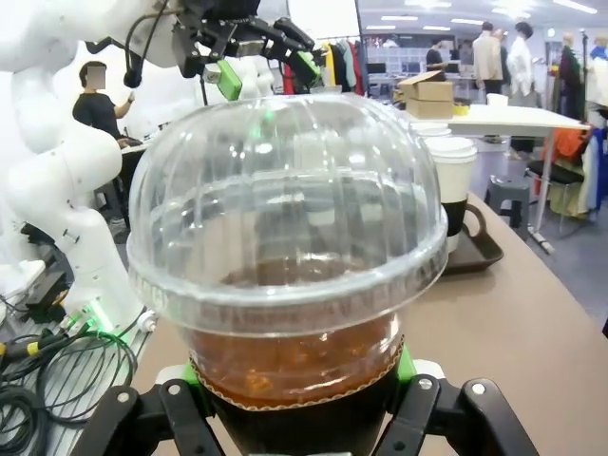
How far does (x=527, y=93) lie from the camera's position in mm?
3261

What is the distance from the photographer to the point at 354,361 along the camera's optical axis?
0.291 feet

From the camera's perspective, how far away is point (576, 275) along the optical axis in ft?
5.418

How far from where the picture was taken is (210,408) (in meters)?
0.103

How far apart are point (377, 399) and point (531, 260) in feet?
1.645

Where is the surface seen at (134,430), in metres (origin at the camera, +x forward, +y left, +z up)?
(0.083, 0.051, -0.058)

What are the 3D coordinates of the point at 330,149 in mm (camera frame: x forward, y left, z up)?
(81, -6, 21)

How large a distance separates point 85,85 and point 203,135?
305.7 centimetres

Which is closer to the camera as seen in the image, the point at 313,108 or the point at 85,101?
the point at 313,108

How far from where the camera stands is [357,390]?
0.300 feet

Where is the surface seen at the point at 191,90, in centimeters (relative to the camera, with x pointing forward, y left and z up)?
(220.9, 81.0, 104.2)

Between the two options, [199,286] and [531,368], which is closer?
[199,286]

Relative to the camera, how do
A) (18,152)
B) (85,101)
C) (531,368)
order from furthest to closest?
(85,101) → (18,152) → (531,368)

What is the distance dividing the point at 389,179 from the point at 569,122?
2.212 meters

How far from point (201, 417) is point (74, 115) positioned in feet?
9.719

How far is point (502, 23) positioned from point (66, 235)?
617.6 centimetres

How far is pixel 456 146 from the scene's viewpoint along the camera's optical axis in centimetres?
43.1

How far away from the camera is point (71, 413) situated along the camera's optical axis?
44.9 cm

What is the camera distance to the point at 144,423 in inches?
3.35

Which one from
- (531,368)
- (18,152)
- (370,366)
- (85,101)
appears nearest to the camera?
(370,366)

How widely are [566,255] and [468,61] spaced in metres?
3.962

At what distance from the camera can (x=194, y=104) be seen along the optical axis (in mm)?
2243

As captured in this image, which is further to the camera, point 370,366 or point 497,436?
point 370,366
